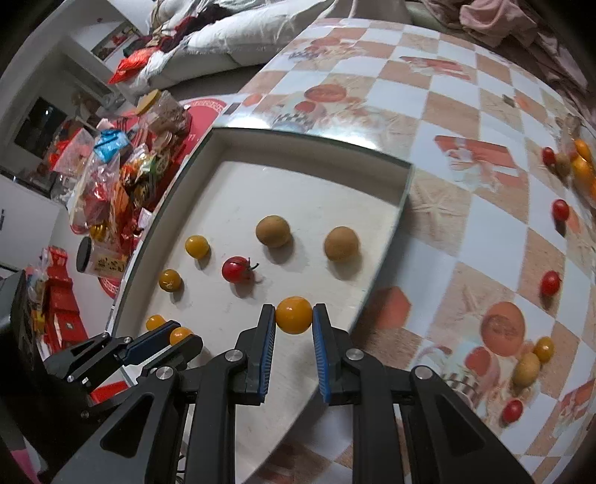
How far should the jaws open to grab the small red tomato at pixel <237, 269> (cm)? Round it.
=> roughly 2 centimeters
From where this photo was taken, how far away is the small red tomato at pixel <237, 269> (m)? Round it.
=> roughly 0.17 meters
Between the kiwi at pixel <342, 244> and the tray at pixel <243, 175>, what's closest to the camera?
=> the kiwi
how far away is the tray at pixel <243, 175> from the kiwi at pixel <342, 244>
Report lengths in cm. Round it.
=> roughly 13 centimeters
